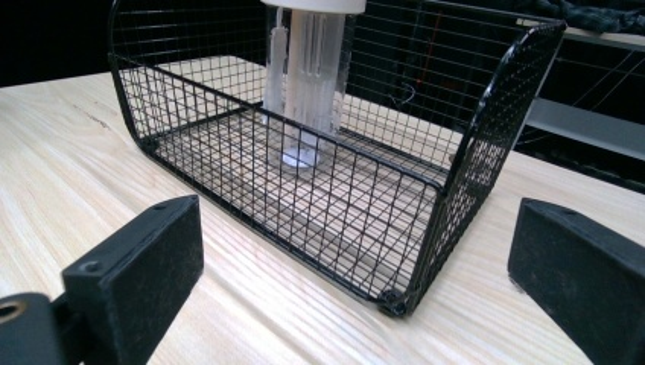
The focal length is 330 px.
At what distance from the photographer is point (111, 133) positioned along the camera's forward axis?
37.7 cm

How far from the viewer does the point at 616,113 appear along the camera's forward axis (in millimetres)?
1508

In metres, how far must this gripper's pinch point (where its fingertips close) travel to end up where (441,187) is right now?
0.062

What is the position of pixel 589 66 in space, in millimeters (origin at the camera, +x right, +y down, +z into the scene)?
(1191, -518, 1461)

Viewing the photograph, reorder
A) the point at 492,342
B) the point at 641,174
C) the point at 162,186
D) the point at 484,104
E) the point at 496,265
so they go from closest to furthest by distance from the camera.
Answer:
the point at 484,104
the point at 492,342
the point at 496,265
the point at 162,186
the point at 641,174

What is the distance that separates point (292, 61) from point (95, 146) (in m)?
0.240

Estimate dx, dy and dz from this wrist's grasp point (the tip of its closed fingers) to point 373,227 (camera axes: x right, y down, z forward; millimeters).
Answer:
(35, 32, 168)

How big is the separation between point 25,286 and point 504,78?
0.973 ft

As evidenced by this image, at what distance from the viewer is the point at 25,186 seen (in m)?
0.284

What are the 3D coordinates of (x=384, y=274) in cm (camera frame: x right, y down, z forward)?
(4.4, 6.5, 23.5)

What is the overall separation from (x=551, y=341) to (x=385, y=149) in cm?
25.0

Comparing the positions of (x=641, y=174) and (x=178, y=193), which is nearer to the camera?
(x=178, y=193)

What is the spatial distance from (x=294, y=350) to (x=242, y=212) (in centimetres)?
12.0

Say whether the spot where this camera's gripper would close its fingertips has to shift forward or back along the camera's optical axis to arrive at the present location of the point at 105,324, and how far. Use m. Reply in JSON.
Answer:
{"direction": "back", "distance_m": 0.057}

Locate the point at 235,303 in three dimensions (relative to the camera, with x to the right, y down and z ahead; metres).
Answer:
(-0.055, 0.077, 0.210)

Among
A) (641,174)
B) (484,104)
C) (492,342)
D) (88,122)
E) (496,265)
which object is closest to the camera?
(484,104)

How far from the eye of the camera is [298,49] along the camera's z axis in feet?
0.851

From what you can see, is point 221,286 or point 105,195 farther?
point 105,195

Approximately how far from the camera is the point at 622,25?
1.115m

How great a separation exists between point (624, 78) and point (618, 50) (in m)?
0.123

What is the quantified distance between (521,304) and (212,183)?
270 millimetres

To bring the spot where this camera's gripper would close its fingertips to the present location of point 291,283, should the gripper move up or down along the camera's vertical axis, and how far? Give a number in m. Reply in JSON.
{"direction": "down", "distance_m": 0.063}

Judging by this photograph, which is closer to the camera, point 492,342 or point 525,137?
point 492,342

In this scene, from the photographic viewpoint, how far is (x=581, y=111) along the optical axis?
158.8 centimetres

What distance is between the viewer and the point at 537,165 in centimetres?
41.7

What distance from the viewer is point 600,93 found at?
1.517m

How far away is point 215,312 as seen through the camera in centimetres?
20.3
